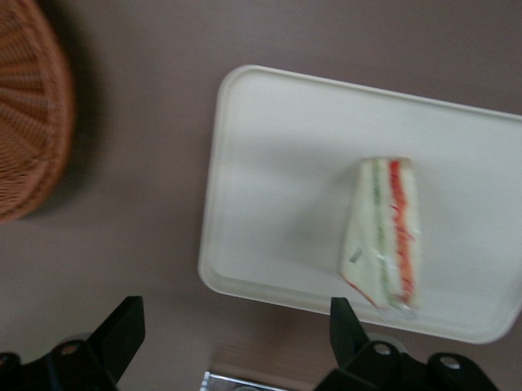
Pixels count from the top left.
The gap from the gripper tips to the basket located at x=24, y=121 is around 32.4 centimetres.
The gap from the gripper tips to the tray located at x=269, y=162 is around 19.9 centimetres.
